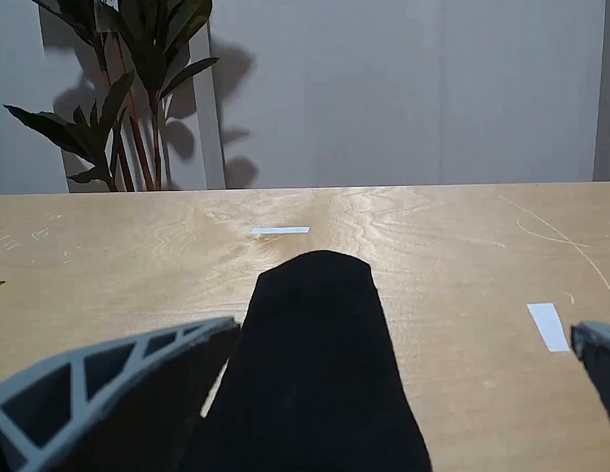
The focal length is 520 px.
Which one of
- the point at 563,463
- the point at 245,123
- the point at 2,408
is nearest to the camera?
the point at 2,408

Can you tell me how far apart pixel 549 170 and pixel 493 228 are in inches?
55.90

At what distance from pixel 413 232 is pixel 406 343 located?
0.137 meters

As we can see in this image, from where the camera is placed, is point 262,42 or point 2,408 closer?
point 2,408

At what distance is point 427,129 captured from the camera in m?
1.757

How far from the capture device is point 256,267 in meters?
0.349

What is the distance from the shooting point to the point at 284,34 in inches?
67.45

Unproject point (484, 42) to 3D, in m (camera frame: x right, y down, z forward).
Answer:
(0.538, -0.594, 1.475)

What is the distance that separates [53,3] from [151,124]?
1.620 feet

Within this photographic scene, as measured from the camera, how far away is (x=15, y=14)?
1.788 m

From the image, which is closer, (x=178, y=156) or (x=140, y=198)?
(x=140, y=198)

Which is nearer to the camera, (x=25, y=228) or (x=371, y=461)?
(x=371, y=461)

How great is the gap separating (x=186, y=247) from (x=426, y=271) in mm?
176

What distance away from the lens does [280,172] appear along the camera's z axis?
74.84 inches

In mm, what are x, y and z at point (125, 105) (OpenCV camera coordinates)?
(-549, -386, 1595)

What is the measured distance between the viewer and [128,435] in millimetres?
83

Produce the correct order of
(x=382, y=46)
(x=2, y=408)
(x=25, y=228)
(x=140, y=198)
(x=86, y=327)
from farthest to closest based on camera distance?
(x=382, y=46), (x=140, y=198), (x=25, y=228), (x=86, y=327), (x=2, y=408)

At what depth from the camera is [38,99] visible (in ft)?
6.193

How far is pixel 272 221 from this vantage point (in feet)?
1.396

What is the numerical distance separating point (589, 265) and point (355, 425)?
19.3 cm

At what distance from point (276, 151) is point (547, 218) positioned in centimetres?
155.3

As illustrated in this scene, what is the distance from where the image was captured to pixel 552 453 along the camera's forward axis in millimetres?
179

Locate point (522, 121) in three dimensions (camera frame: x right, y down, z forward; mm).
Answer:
(688, -360, 1555)
